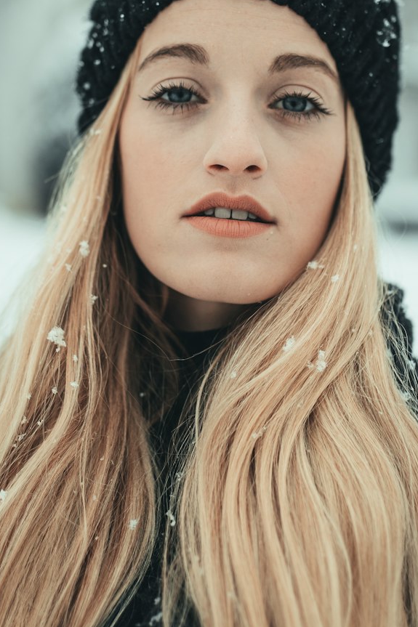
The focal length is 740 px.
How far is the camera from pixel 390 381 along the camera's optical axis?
1465mm

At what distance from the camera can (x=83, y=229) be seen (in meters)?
1.71

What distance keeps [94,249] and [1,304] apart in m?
0.37

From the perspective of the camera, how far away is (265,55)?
1.48m

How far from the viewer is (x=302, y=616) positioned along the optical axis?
4.01ft

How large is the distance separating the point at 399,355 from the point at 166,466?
0.55m

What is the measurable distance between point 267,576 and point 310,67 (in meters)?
1.01

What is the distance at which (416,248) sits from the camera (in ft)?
25.4

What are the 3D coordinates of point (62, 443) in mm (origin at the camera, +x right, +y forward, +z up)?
(-304, 1551, -268)

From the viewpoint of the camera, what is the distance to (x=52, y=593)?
1.39m

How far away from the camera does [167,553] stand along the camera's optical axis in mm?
1403

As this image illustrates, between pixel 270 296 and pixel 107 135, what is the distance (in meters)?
0.55

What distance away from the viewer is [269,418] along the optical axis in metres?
1.42

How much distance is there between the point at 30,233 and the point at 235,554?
651 centimetres

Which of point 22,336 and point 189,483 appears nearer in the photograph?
point 189,483

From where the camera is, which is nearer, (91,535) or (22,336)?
(91,535)

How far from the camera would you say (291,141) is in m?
1.50

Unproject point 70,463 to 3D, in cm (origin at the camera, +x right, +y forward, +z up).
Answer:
(-28, 153, -30)

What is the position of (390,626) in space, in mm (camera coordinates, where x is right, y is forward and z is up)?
(296, 1226, -509)

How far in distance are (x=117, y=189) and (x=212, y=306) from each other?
14.4 inches
